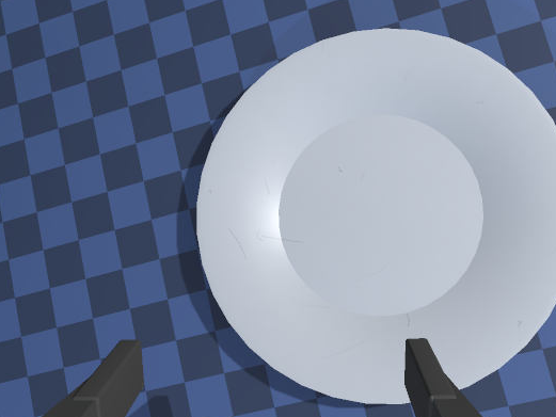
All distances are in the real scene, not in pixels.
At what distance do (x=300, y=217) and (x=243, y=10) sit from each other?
111mm

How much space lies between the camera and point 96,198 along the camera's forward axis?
0.29 meters

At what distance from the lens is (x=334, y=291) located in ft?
0.83

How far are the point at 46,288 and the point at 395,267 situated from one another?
0.18m

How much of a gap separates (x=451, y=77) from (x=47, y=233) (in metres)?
0.21

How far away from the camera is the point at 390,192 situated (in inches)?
10.01

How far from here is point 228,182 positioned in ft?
0.86

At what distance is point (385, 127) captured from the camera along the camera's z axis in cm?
25.9

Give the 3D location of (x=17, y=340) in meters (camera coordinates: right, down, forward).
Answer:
(-0.133, 0.068, 0.291)

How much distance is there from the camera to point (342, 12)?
0.904 feet

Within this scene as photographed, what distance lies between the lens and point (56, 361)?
0.933 ft

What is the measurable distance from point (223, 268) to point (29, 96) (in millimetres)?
148

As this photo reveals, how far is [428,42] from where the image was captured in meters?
0.25

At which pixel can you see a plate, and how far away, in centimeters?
(386, 212), 25.3 centimeters

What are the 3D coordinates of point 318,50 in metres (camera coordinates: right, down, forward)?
(0.019, -0.072, 0.258)
